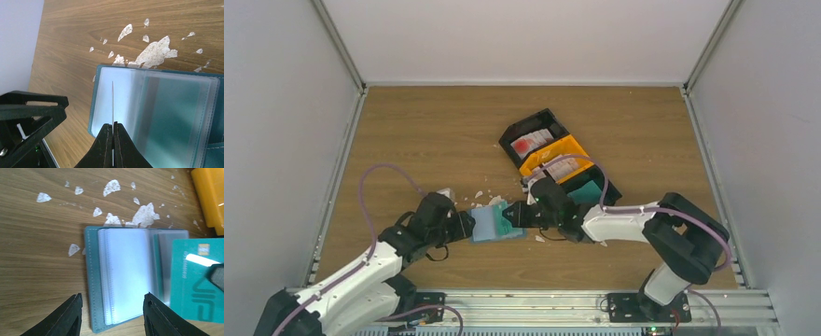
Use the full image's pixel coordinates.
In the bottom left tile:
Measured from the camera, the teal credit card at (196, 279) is 0.13 m away.
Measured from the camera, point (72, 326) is 0.08 m away.
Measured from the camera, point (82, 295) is 0.13 m away.
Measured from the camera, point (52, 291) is 0.12 m away.
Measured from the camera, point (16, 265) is 0.11 m away.
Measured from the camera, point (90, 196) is 0.14 m away.
